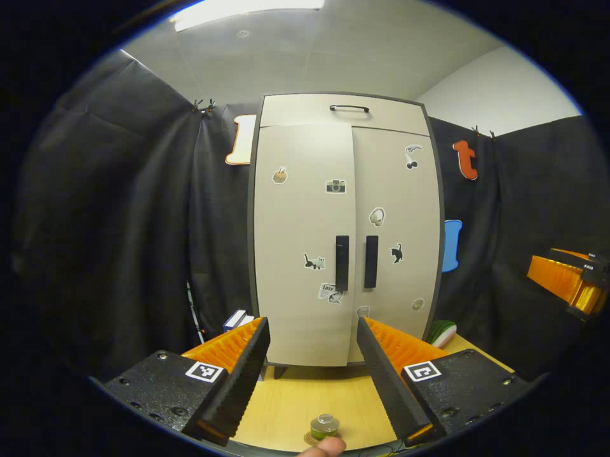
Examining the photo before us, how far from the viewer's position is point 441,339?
54.4 cm

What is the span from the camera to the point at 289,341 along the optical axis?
481 millimetres

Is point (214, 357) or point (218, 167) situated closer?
point (214, 357)

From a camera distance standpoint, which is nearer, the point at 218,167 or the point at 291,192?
the point at 291,192

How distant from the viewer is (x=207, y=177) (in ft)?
2.858

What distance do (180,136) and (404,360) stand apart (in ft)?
3.481

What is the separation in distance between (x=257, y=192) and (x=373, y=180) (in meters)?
0.288

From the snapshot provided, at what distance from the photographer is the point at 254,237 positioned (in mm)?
497

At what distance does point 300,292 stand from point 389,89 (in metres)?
2.528

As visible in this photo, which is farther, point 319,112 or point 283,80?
point 283,80

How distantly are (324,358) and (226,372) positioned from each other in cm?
54.3

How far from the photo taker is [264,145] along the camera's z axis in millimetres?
486

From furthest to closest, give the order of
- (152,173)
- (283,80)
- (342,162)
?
(283,80), (152,173), (342,162)

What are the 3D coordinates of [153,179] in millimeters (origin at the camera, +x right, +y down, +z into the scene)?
(-580, -211, 595)

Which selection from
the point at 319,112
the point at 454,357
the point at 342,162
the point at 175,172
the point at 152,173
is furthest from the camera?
the point at 175,172

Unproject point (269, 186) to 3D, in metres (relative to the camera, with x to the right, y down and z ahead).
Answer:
(-0.086, -0.117, 0.480)

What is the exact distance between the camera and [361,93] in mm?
498

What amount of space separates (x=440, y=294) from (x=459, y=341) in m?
0.340

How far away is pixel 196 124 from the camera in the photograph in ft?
2.701

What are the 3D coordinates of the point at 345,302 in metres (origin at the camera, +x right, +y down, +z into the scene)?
(0.095, 0.202, 0.451)

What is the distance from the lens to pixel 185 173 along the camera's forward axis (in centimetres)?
79.4

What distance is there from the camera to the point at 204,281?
83.7 centimetres

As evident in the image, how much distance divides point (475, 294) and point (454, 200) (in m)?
0.662
